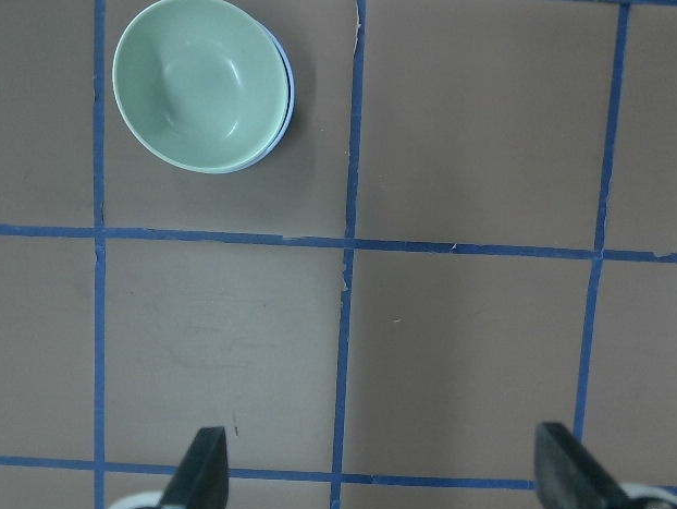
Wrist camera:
**how far between the small pale powder-blue glossy bowl at pixel (290, 95) and the spot at pixel (588, 312)
Use meters.**
0.353

**Tell me how far it is between the spot at pixel (95, 80) and the spot at pixel (10, 188). Use meters.**
0.133

**From this vantage point, how far off is the spot at pixel (95, 80)? Use meters.**
0.475

**I'd like the distance from the camera to the small pale powder-blue glossy bowl at pixel (290, 95). Use meters.**
0.432

**Length of the straight line joining the spot at pixel (496, 247) and the spot at pixel (638, 60)? Use meters.**
0.218

**For this image, determine the depth of the spot at pixel (10, 188). Use meters.**
0.486

**Would you say the spot at pixel (638, 60) lies more than 0.35 meters from where the camera is?**
Yes

**What's the camera's distance to the spot at pixel (496, 247)? Use meters.**
0.491

